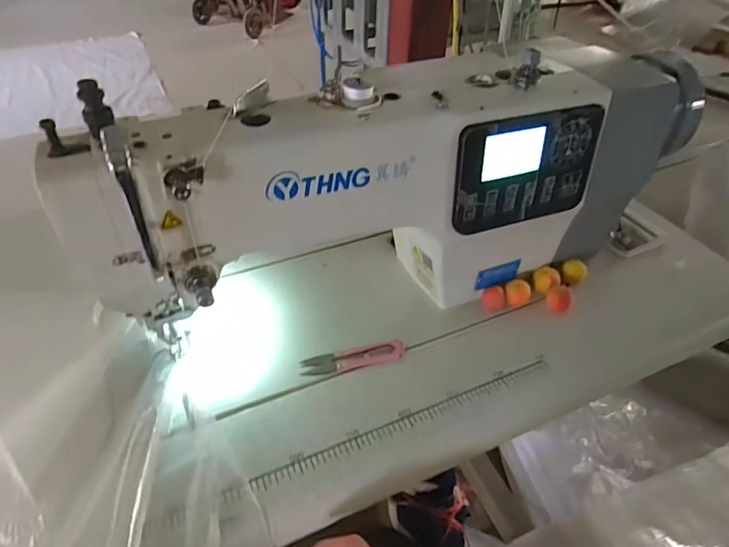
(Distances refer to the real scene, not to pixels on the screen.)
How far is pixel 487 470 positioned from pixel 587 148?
0.78m

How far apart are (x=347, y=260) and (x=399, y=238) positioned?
0.227ft

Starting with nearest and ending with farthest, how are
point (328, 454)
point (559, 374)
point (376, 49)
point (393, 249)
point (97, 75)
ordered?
point (328, 454) < point (559, 374) < point (393, 249) < point (376, 49) < point (97, 75)

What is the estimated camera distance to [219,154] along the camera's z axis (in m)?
0.35

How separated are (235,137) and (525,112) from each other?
0.772 ft

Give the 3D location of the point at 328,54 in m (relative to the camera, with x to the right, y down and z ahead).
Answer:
(-0.137, -0.842, 1.925)

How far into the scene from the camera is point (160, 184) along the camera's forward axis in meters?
0.34

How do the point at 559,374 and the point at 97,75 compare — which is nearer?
the point at 559,374

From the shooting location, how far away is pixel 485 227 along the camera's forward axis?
46.0cm

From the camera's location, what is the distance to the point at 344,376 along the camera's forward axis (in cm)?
47.1

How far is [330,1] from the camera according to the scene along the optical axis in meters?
1.80

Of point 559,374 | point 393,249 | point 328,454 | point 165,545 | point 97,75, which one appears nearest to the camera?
point 165,545

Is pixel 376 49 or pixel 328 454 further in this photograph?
pixel 376 49

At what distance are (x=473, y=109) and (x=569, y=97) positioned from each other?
10.0 centimetres

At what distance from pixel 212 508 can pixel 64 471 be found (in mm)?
121

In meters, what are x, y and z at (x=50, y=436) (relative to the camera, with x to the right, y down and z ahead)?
(-0.255, 0.132, 0.408)

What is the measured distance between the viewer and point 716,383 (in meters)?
0.92

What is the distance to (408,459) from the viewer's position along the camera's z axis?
431 mm

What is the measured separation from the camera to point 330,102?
39.5cm

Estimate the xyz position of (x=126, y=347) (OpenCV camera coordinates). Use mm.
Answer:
(-229, 71, 481)

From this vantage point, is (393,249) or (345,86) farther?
(393,249)

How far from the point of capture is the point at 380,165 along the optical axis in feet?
1.31

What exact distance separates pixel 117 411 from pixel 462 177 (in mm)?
364
